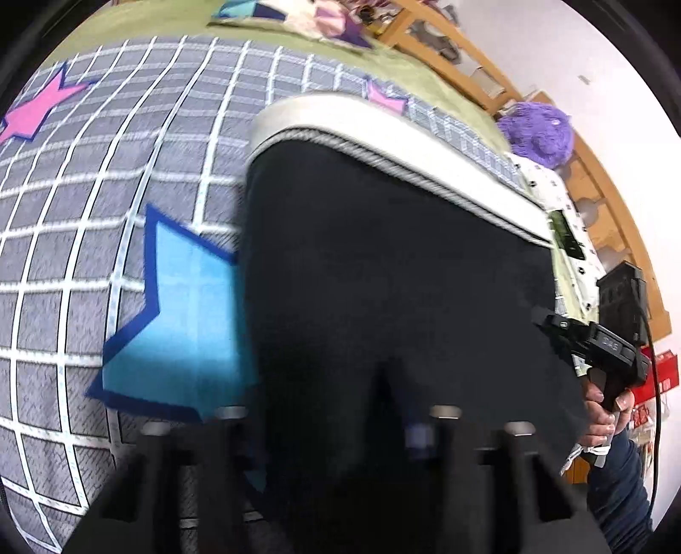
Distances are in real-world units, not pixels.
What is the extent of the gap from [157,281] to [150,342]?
3.2cm

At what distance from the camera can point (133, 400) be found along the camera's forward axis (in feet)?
0.280

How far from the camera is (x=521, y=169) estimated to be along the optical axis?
2.350 feet

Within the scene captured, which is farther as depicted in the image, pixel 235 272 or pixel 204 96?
pixel 204 96

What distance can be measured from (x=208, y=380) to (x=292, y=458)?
5.5cm

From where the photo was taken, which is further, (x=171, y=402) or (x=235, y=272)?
(x=235, y=272)

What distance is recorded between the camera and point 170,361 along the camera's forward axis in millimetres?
102

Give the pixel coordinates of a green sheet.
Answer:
(111,33)

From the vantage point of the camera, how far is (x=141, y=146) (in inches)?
4.89

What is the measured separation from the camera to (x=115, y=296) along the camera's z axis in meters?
0.096

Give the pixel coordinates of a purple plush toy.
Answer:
(536,134)

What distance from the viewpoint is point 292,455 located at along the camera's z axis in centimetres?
8.1

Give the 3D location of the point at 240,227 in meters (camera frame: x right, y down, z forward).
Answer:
(-0.058, -0.041, 0.145)

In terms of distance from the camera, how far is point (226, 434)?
0.207ft

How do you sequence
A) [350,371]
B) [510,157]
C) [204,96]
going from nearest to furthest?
[350,371], [204,96], [510,157]

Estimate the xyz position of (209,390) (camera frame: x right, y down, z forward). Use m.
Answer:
(-0.059, 0.044, 0.107)

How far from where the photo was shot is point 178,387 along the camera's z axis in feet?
0.327

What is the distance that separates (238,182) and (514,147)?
129.2 centimetres

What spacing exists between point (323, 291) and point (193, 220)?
0.304 ft
